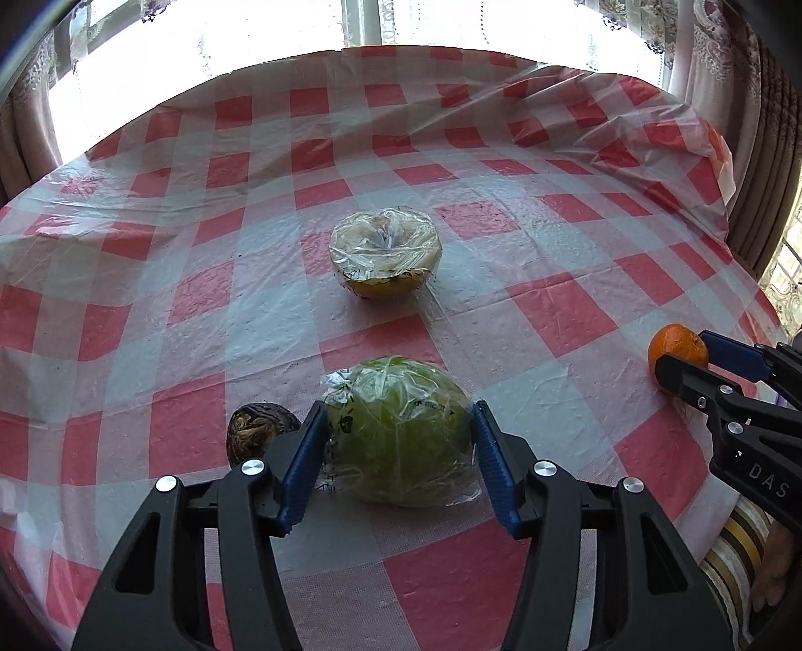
### Is the green fruit at x=399, y=419 less than 2 cm wide?
Nope.

### The dark brown fruit at x=254, y=423 is fixed in place; which horizontal direction should the green fruit at x=399, y=419 be shifted to reach it?
Left.

